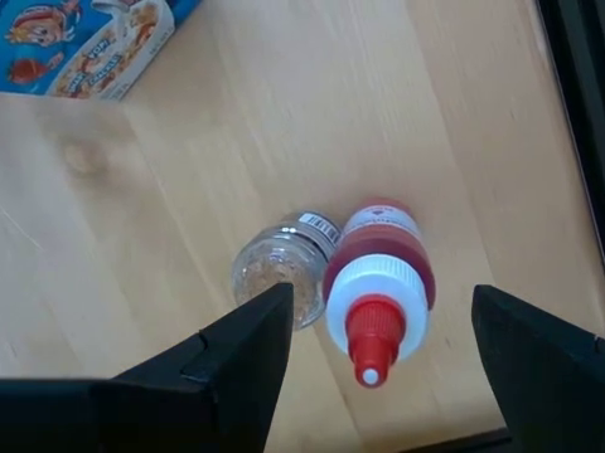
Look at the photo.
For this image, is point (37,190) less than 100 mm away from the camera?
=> no
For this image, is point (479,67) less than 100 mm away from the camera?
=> no
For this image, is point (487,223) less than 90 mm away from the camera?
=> no
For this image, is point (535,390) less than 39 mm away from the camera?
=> no
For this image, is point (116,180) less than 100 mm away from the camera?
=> no
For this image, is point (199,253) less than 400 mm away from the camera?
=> yes
